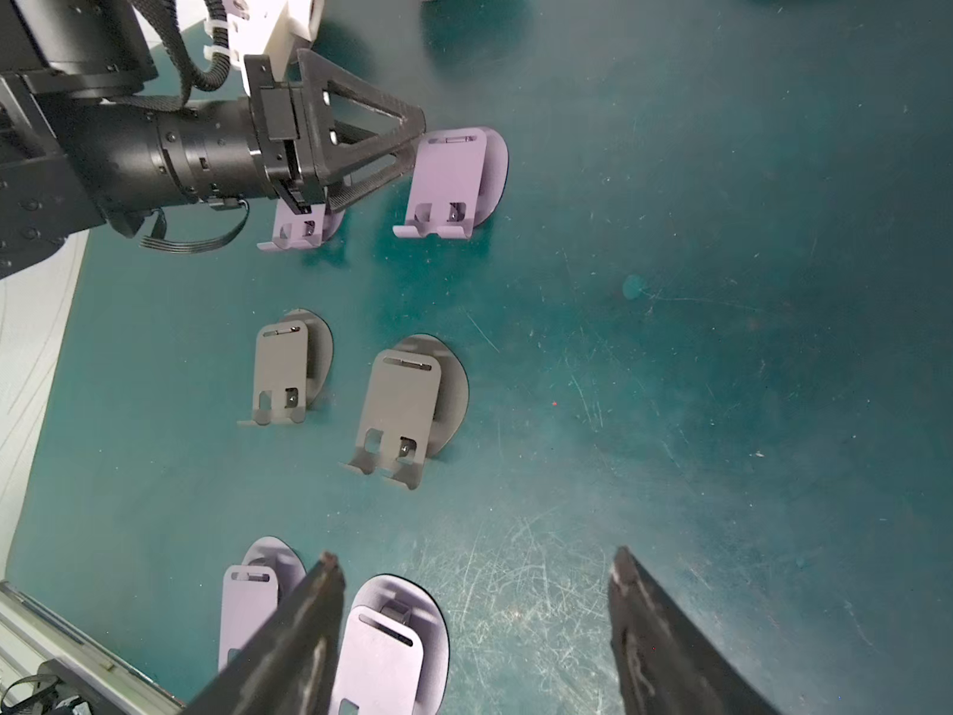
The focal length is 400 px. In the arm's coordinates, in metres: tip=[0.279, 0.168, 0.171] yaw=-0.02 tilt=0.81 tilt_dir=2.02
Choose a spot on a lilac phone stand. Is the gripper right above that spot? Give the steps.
Lilac phone stand: pixel (461, 157)
Spot straight below the gripper: (597, 506)
Offset right in the image ~ -0.081 m
Offset up in the image ~ 0.231 m
Image right, in the arm's axes = (cos(yaw), sin(yaw)) = (cos(-0.02), sin(-0.02)) = (1.000, -0.020)
Image up, in the arm's axes = (-sin(yaw), cos(yaw)) = (0.020, 1.000)
Move = offset right * image right + offset up * image up = -0.081 * (1.000, -0.020) + 0.231 * (0.020, 1.000) = (-0.076, 0.233) m
Goal = tip + move = (0.279, 0.168) + (-0.076, 0.233) = (0.203, 0.401) m
Distance to move = sqrt((-0.076)**2 + 0.233**2) = 0.245 m
Lined up (within 0.02 m)? 0.245 >= 0.02, so no
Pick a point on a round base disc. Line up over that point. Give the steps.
Round base disc: pixel (422, 344)
Spot straight below the gripper: (597, 506)
Offset right in the image ~ -0.122 m
Offset up in the image ~ 0.104 m
Image right, in the arm's axes = (cos(yaw), sin(yaw)) = (cos(-0.02), sin(-0.02)) = (1.000, -0.020)
Image up, in the arm's axes = (-sin(yaw), cos(yaw)) = (0.020, 1.000)
Move = offset right * image right + offset up * image up = -0.122 * (1.000, -0.020) + 0.104 * (0.020, 1.000) = (-0.120, 0.106) m
Goal = tip + move = (0.279, 0.168) + (-0.120, 0.106) = (0.159, 0.274) m
Distance to move = sqrt((-0.120)**2 + 0.106**2) = 0.160 m
Lined up before the move (within 0.02 m)? 0.160 >= 0.02, so no
